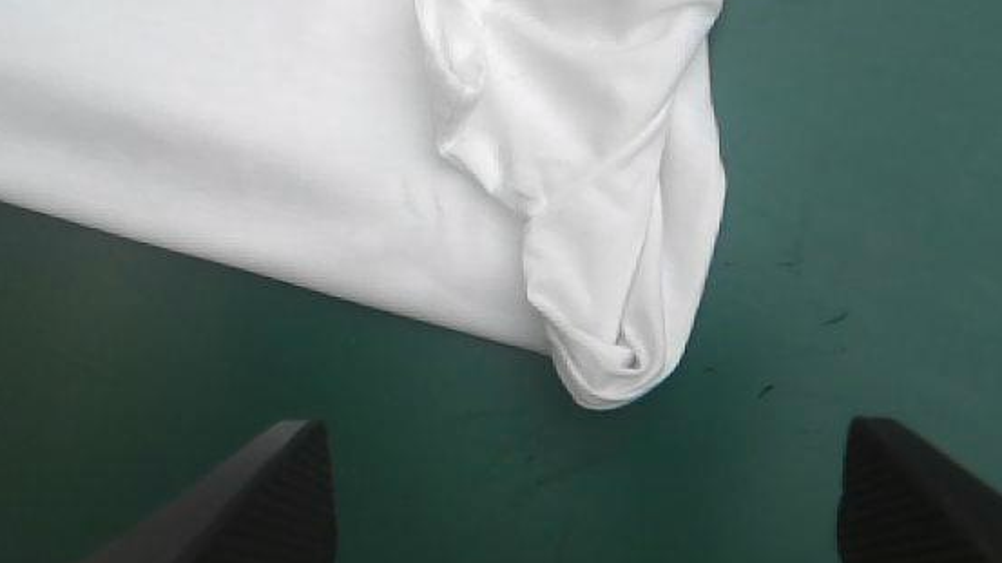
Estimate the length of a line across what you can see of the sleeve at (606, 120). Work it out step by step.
True size ≈ 8.8 cm
Endpoints: (436, 97), (716, 136)
Apparent size = sqrt((716 - 436)^2 + (136 - 97)^2) = 283 px
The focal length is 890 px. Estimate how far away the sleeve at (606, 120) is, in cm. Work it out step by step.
Depth = focal length * true size / apparent size = 890 * 8.8 / 283 = 27.7 cm
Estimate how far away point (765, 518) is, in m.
0.285
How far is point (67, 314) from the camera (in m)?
0.304
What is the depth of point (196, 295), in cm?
30.2
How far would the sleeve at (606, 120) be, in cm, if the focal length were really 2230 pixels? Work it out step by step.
Depth = focal length * true size / apparent size = 2230 * 8.8 / 283 = 69.3 cm
